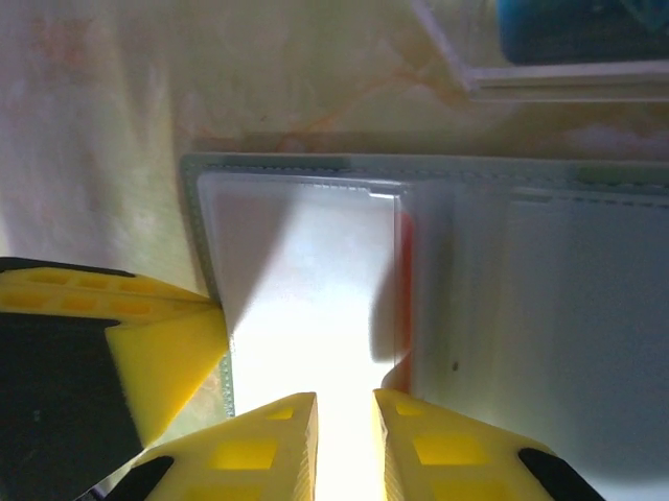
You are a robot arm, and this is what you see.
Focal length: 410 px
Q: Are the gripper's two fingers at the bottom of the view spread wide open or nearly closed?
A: The gripper is nearly closed, with only a narrow gap between its fingers.
Q: For pixel (200, 279) and the spot near (303, 292), whose distance to the camera is larger?
A: pixel (200, 279)
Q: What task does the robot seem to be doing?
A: Handling a clear plastic sleeve or holder
Q: From this vantage point, how far off is the spot near (406, 272)? [centimeters] Roughly is fine. Just the number.
A: 9
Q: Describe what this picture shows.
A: Yellow and black gripper parts reach over a brightly lit, stitched clear plastic holder on a marbled surface, with part of a clear item containing something blue at the top right.
Q: Find the depth of pixel (56, 127). [centimeters] Roughly is fine. Just the number.
A: 17
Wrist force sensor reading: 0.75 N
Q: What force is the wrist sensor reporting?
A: The wrist sensor is reporting a force of 0.75 N.
